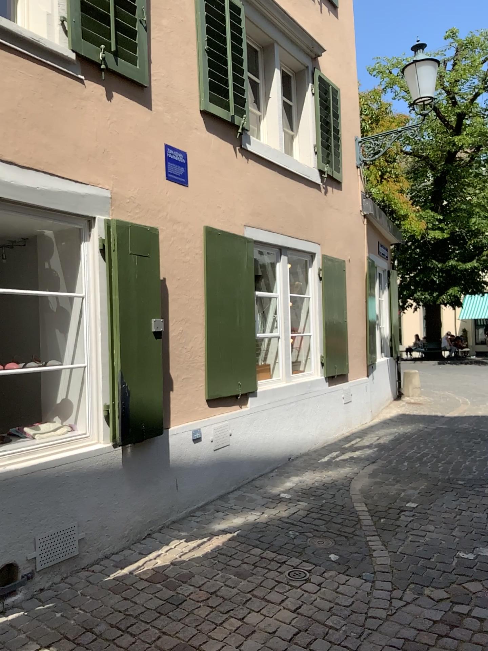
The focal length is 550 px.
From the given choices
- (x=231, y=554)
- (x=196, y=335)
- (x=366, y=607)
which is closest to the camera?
(x=366, y=607)

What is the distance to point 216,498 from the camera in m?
4.59

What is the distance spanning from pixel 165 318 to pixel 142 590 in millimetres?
1887

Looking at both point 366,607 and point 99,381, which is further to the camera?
point 99,381

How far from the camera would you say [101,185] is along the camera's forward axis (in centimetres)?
368

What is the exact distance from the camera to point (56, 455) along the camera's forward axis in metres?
3.31

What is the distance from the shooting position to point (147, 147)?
4.09 meters

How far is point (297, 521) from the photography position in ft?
13.4

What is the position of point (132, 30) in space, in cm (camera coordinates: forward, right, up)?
(393, -81, 211)

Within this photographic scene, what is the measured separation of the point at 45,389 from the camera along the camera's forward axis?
3.84 m

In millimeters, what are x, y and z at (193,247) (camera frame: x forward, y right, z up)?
(4523, -430, 637)

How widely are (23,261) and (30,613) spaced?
240 cm

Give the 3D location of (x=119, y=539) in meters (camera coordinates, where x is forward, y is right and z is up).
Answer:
(3.69, -0.85, -1.46)

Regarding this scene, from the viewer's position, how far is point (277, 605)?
9.63 feet

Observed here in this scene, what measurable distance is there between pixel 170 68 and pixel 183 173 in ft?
2.72

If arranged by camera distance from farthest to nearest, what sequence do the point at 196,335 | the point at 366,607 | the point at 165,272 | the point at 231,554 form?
1. the point at 196,335
2. the point at 165,272
3. the point at 231,554
4. the point at 366,607

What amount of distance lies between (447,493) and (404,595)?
1.73m

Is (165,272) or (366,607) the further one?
(165,272)

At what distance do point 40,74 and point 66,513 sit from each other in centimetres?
268

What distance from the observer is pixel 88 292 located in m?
3.63

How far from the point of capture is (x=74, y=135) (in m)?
3.51

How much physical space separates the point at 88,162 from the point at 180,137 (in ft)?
3.57
